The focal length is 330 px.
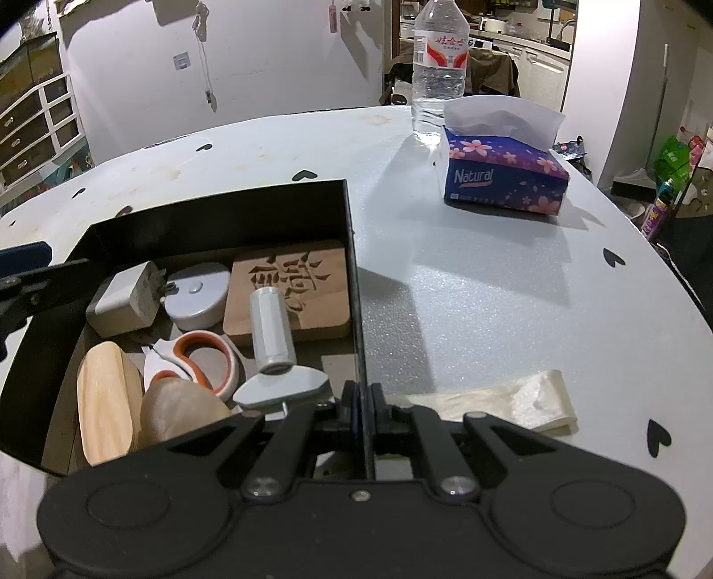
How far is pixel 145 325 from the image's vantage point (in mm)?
181

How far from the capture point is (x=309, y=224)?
0.204 metres

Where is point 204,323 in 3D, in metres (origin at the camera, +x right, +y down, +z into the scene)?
(-0.100, 0.009, 0.192)

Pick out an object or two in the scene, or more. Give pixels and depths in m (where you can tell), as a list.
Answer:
- water bottle [438, 67]
- folded cream plastic bag [513, 397]: 0.159 m
- flowered tissue box [504, 173]: 0.250 m
- silver cylinder [272, 329]: 0.153 m
- wooden block [104, 401]: 0.135 m
- round grey tape measure [197, 299]: 0.193 m

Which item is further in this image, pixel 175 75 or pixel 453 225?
pixel 175 75

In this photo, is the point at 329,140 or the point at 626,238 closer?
the point at 626,238

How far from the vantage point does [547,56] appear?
1.227 m

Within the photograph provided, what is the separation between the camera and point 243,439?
0.069 metres

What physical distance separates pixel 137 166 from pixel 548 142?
569mm

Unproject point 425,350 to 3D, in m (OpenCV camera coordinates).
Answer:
(0.035, 0.024, 0.187)

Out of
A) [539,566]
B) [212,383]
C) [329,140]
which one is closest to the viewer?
[539,566]

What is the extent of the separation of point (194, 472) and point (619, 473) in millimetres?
87

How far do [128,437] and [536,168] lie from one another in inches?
13.53

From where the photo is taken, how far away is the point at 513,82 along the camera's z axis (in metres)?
0.821

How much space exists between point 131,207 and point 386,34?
94.1 centimetres

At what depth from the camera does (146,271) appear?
18.8 cm

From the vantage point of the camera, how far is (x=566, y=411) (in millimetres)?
147

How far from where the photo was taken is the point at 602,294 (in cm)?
21.3
